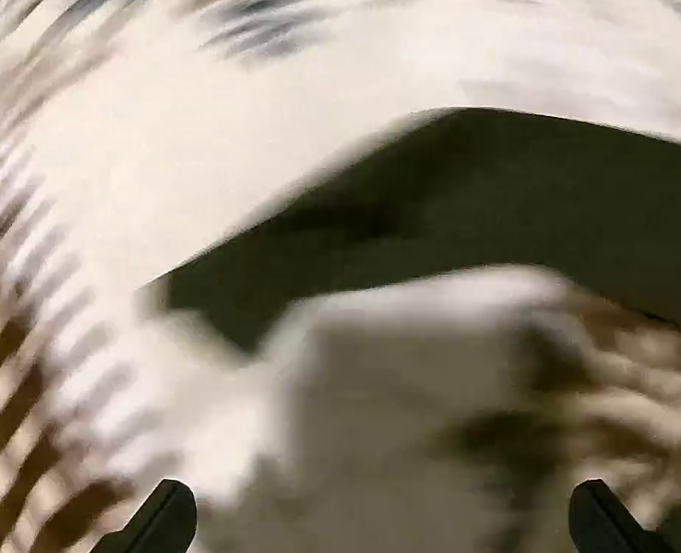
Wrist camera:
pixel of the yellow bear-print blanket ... Not visible.
dark garment (x, y) ... x=525, y=202
